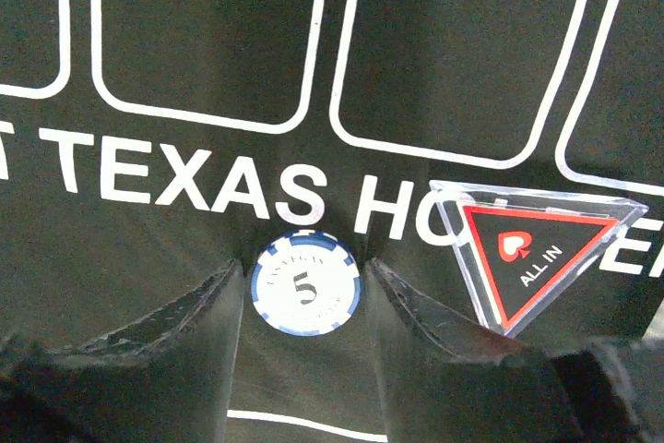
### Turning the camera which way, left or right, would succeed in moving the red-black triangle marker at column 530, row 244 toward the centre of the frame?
right

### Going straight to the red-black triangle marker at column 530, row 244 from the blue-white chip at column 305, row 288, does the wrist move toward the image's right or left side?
right

